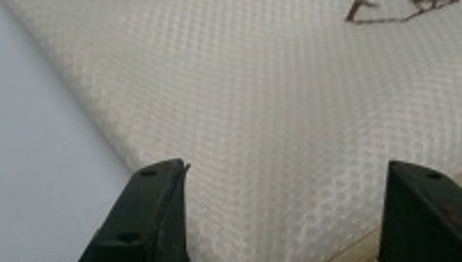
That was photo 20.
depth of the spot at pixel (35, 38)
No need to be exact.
about 0.20 m
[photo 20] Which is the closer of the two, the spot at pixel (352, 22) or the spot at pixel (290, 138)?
the spot at pixel (290, 138)
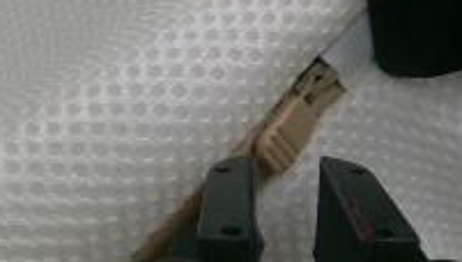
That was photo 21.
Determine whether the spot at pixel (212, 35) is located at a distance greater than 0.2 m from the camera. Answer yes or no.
no
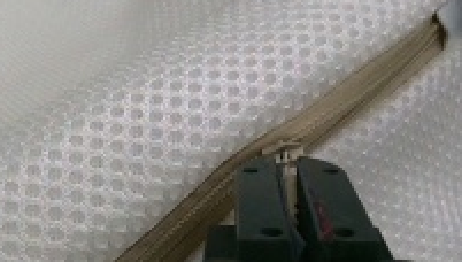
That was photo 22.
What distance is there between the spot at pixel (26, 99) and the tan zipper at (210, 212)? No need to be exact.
about 0.12 m
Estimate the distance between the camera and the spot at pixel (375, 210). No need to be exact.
about 0.13 m
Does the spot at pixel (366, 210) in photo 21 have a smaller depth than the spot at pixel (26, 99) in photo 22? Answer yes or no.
yes
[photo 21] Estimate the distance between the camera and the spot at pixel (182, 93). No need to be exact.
about 0.11 m
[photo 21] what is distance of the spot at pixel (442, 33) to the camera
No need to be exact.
about 0.11 m
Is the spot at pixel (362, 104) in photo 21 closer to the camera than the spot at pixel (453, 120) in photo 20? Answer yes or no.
yes
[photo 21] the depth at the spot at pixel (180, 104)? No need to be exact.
about 0.11 m
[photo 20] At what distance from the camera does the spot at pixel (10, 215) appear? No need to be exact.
about 0.14 m
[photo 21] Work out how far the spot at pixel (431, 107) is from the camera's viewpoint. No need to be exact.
about 0.12 m
